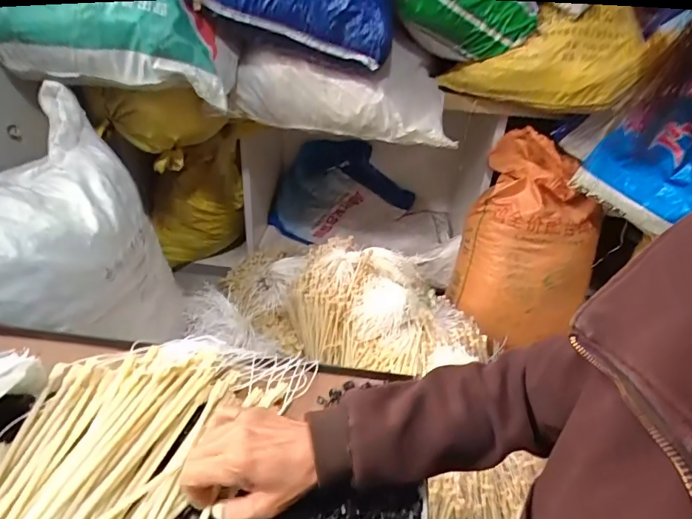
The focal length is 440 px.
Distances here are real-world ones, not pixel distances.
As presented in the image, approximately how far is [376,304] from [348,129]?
0.454m

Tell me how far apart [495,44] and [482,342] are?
0.745 meters

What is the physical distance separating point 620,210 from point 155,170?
1248 mm

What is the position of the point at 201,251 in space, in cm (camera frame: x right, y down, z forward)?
(-53.8, -2.9, 164.9)

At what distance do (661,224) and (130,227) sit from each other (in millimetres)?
1199

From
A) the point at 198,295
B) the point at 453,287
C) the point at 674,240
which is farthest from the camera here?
the point at 453,287

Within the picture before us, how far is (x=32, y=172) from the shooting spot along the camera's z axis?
83.8cm

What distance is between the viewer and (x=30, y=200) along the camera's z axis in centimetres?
75.9

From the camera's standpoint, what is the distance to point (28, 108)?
1.028 metres

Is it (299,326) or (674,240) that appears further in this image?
(299,326)

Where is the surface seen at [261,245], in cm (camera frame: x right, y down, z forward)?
(-33.4, -5.7, 175.1)

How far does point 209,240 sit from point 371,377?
4.043ft

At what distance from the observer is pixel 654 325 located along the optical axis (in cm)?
22.8

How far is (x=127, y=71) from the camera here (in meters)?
0.980

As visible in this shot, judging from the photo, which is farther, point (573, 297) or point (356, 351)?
point (573, 297)

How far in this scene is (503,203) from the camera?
1233mm

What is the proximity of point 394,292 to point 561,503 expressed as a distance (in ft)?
2.969

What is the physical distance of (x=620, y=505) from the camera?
0.664 ft

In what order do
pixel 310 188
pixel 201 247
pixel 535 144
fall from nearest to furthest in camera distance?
pixel 535 144, pixel 201 247, pixel 310 188

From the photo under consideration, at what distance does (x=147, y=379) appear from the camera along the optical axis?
1.512 ft

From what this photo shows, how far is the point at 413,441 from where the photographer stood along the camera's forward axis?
1.181 feet

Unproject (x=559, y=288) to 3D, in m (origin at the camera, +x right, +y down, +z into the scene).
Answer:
(0.601, 0.083, 1.245)

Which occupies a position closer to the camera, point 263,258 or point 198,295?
point 198,295
